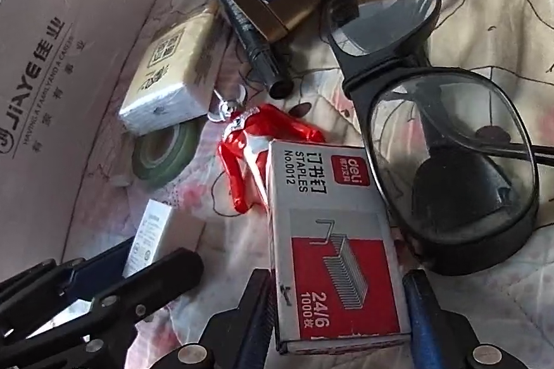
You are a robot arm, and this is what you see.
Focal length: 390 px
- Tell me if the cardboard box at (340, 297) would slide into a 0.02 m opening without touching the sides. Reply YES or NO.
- NO
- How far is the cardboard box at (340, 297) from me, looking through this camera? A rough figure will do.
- ~11 cm
